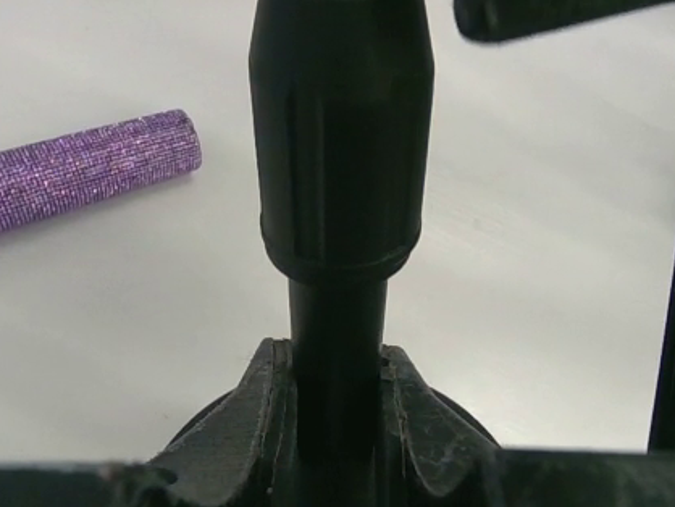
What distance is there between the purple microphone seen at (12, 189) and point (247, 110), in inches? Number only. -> 6.1
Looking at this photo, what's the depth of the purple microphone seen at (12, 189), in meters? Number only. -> 0.318
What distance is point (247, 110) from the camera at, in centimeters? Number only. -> 41.5
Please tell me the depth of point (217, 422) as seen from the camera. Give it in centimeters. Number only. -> 9.4
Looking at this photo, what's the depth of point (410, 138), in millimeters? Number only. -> 83
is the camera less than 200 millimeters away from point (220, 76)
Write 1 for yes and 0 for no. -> 0
